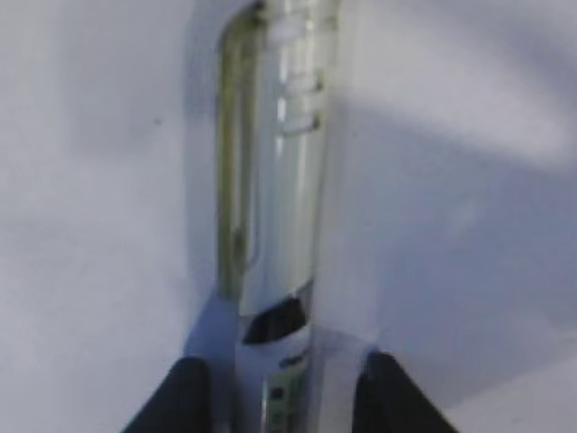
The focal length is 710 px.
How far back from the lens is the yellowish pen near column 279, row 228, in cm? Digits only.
10.4

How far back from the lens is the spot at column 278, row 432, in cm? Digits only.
11.2

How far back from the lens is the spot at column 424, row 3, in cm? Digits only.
9.7

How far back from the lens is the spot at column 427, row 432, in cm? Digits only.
9.1

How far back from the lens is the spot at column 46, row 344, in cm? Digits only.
11.9

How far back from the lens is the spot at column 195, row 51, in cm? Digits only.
10.0

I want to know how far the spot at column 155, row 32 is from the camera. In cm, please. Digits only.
9.9

